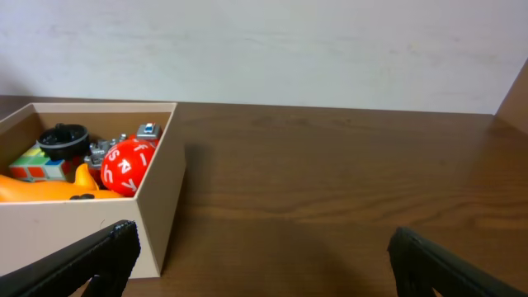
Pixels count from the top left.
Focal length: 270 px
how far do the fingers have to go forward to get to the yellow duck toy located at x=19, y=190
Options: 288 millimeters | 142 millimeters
142 millimeters
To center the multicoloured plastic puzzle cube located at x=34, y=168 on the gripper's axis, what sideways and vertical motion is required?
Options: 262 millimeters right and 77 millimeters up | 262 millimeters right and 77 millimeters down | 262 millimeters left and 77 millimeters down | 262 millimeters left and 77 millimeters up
262 millimeters left and 77 millimeters down
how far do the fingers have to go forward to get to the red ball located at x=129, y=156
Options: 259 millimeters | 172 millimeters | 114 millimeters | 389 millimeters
172 millimeters
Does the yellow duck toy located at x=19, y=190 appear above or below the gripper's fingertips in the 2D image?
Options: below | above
above
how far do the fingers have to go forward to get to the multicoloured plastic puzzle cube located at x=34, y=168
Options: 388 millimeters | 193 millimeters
193 millimeters
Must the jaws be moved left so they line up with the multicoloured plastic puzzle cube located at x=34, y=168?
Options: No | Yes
Yes
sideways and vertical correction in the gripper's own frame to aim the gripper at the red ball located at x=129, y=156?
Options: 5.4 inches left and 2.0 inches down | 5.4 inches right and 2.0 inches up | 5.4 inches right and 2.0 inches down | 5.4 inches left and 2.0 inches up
5.4 inches left and 2.0 inches down
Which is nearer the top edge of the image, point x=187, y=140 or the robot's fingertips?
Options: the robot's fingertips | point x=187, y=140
point x=187, y=140
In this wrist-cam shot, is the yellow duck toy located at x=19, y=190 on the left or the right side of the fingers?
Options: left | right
left
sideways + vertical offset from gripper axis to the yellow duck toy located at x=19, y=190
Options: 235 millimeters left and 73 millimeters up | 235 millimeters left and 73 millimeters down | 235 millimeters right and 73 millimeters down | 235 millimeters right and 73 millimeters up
235 millimeters left and 73 millimeters down
